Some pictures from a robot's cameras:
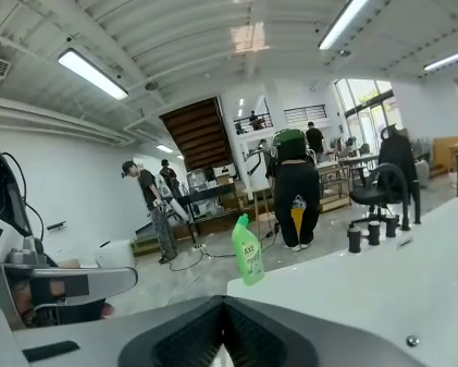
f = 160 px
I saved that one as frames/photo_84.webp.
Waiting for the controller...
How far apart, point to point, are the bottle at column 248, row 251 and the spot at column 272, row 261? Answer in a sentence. The estimated distance from the spot at column 272, row 261 to the bottle at column 248, row 251 is 1.25 m.
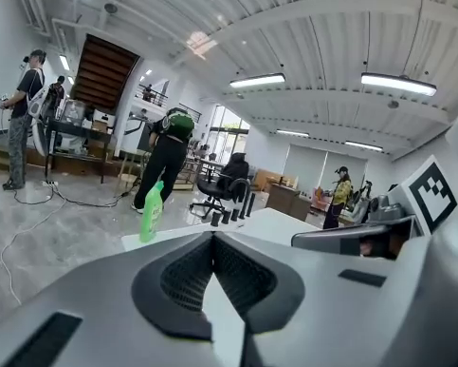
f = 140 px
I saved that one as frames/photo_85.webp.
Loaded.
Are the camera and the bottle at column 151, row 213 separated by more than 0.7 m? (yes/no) no
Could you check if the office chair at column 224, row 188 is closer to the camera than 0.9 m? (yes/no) no
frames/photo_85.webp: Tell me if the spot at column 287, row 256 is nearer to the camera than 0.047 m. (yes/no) no
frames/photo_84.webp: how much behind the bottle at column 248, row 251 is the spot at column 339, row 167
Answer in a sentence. The depth offset of the spot at column 339, row 167 relative to the bottle at column 248, row 251 is 2.26 m.
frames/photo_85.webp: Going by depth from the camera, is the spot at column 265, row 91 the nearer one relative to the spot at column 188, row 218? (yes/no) no
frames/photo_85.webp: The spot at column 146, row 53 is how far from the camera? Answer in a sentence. The spot at column 146, row 53 is at a depth of 1.81 m.
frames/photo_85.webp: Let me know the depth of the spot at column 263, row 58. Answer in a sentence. Along the camera's viewing axis, the spot at column 263, row 58 is 1.93 m out.
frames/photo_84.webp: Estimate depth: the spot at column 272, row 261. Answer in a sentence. Looking through the camera, the spot at column 272, row 261 is about 1.52 m away.
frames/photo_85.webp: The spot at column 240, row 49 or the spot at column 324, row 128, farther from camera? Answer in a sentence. In terms of distance to the camera, between the spot at column 240, row 49 and the spot at column 324, row 128 the larger belongs to the spot at column 324, row 128.
